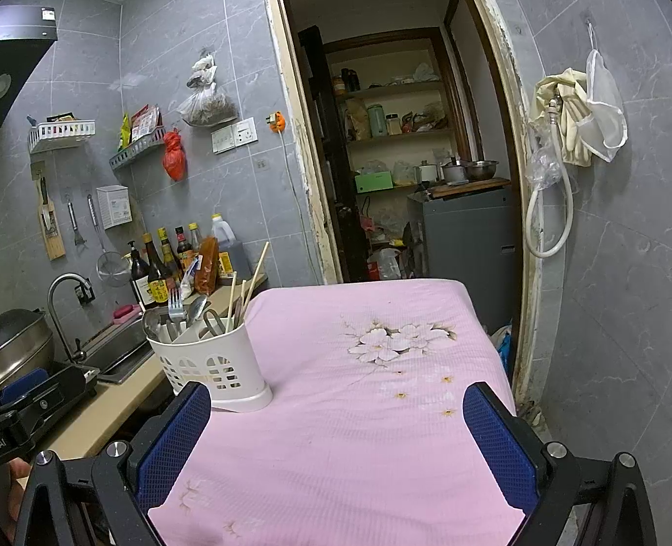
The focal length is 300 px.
| distance camera to the spot at 316,427 | 13 inches |
| measured depth of the spot at 451,72 | 65 inches |
| relative depth the spot at 462,184 wrt the spot at 443,409 | 38 inches |
